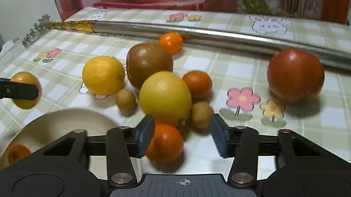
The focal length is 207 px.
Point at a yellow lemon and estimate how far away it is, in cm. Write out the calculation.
Position in the image: (165, 98)
Edge pixels: (140, 90), (192, 105)
Size in pixels = sqrt((192 - 140)^2 + (105 - 90)^2) = 54 px
Real size ≈ 5.7 cm
Distance = focal length * real size / size in pixels = 207 * 5.7 / 54 = 21.9 cm
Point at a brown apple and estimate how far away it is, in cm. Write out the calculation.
Position in the image: (148, 62)
Edge pixels: (126, 72), (167, 51)
Size in pixels = sqrt((167 - 126)^2 + (72 - 51)^2) = 46 px
Real size ≈ 5.9 cm
Distance = focal length * real size / size in pixels = 207 * 5.9 / 46 = 26.6 cm
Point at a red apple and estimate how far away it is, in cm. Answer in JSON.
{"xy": [295, 74], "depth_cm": 19.6}
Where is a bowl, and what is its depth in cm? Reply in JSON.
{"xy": [63, 123], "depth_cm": 22.5}
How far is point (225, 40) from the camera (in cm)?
31.8
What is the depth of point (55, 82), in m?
0.320
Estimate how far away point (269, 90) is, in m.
0.250
